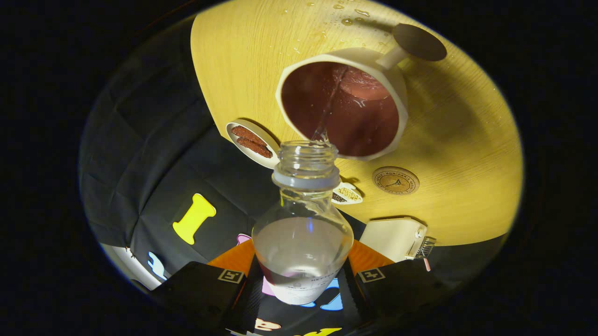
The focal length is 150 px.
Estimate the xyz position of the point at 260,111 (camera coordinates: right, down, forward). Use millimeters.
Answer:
(-86, -148, 279)

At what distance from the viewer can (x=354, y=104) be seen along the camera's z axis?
0.146m

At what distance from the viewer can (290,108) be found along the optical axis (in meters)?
0.116

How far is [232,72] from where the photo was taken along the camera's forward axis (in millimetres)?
198

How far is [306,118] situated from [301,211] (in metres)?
0.092

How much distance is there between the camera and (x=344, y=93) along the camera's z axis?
0.144 metres

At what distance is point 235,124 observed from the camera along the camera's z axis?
0.350 meters

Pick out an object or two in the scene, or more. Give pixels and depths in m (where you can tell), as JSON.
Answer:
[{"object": "coaster", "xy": [395, 179], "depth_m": 0.245}, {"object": "cup", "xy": [343, 105], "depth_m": 0.148}, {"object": "table", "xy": [458, 139]}, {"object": "bottle", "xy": [303, 233], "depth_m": 0.080}]

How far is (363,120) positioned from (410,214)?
1.128ft

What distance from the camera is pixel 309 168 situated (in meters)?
0.079

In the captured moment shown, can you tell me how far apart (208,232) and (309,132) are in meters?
0.715

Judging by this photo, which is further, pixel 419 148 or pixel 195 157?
pixel 195 157

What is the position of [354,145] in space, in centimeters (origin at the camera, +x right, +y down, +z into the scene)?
(4.3, -2.7, 11.9)

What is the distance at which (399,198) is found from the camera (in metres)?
0.285

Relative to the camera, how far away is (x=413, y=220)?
0.298m

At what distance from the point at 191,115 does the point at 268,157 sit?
25.23 inches

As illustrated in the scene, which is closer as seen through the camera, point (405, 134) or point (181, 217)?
point (405, 134)

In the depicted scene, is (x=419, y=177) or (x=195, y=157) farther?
(x=195, y=157)
